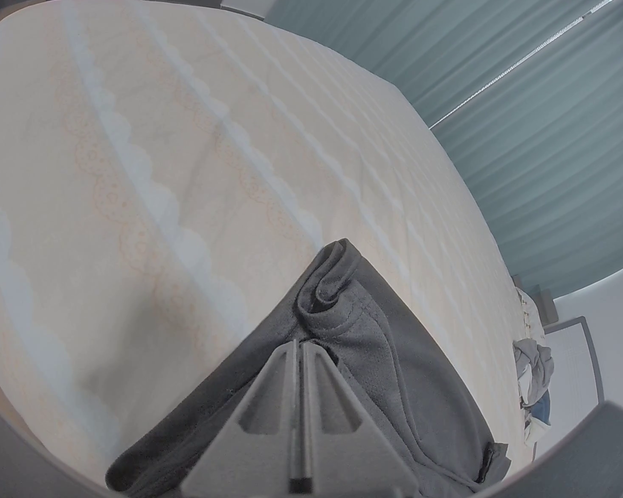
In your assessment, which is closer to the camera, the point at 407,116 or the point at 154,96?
the point at 154,96

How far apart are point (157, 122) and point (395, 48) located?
5.705ft

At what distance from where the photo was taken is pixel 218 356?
0.290 feet

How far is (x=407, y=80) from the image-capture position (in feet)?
3.889

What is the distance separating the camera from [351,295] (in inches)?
4.84

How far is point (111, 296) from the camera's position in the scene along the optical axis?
68 millimetres

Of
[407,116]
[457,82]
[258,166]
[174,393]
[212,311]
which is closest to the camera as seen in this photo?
[174,393]

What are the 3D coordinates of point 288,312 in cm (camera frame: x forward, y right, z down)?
(11.5, -1.2, 3.3)

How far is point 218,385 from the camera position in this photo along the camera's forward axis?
8.0 centimetres

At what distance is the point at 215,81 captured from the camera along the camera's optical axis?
0.150 metres

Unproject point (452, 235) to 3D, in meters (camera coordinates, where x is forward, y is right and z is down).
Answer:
(0.400, 0.281, -0.024)

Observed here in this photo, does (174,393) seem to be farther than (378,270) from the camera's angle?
No

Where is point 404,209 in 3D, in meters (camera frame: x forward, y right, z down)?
(0.281, 0.125, -0.051)

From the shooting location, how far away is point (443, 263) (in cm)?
30.6

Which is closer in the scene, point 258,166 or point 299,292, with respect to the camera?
point 299,292

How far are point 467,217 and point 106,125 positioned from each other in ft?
2.644

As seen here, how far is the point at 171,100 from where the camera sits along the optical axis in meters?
0.116

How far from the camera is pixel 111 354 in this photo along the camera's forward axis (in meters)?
0.061

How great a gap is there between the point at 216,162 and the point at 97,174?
0.224 feet

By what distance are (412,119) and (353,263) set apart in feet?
2.863

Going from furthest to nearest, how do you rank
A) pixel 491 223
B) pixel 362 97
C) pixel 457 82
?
pixel 491 223 → pixel 457 82 → pixel 362 97

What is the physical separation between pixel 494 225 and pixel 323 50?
1.629 m

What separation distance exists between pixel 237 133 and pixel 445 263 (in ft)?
1.078
